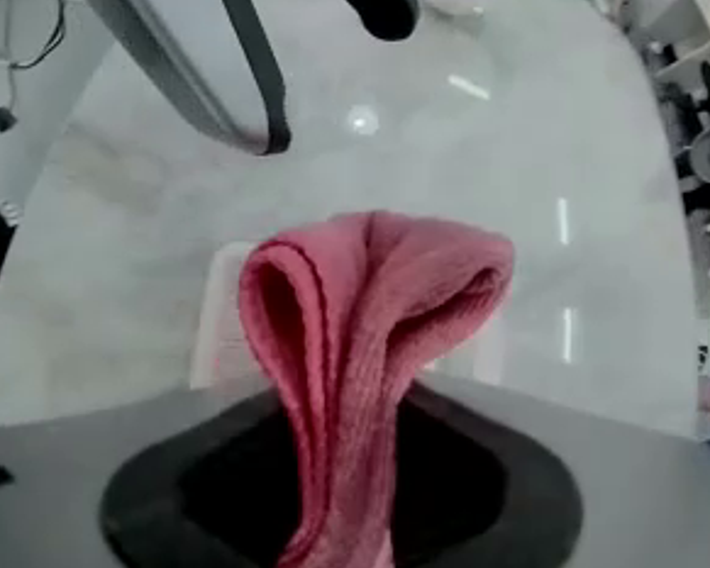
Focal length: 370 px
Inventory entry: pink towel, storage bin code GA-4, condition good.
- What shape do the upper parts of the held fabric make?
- They form two rounded loops that flare out to the left and right.
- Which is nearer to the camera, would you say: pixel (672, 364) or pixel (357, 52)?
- Pixel (357, 52) is in front.
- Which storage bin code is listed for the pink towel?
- Bin code GA-4
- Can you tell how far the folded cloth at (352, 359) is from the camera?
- Roughly 3.4 inches from the viewpoint.
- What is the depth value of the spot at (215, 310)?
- About 6.7 inches from the camera.
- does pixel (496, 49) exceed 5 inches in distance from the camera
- yep
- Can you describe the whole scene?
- A pink textile is held at the bottom of the view, in front of a grey and black gripper. Behind it is a pale, shiny table with light reflections, and a dark grey arm-like piece reaches in from the top. Clutter is visible past the table's right edge.
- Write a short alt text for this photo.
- A pink cloth bunched up in a gripper above a pale, glossy tabletop.
